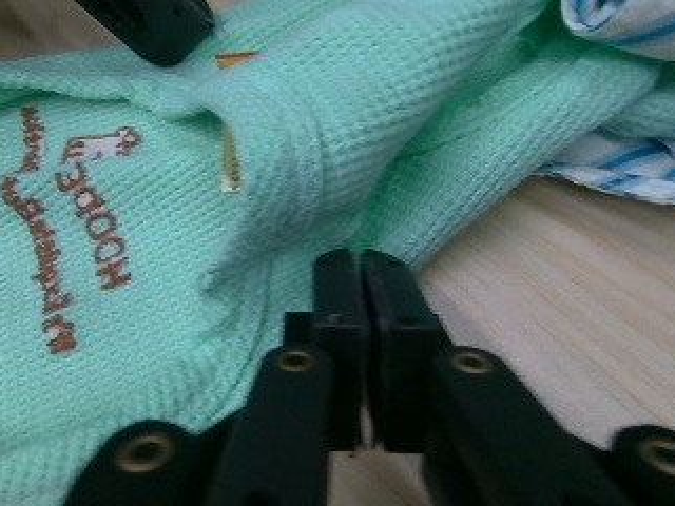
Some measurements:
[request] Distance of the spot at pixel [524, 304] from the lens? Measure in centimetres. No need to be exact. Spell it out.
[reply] twelve centimetres
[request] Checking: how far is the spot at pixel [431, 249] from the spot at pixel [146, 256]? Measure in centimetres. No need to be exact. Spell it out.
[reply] seven centimetres
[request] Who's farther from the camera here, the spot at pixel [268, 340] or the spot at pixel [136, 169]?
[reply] the spot at pixel [136, 169]
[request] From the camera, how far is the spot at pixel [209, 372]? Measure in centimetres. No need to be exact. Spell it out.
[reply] nine centimetres
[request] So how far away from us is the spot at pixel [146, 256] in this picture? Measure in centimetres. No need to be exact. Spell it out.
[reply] eleven centimetres
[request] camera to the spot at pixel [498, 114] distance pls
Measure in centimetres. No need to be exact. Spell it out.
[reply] ten centimetres
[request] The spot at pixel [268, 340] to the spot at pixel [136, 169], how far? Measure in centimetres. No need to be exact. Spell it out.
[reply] six centimetres
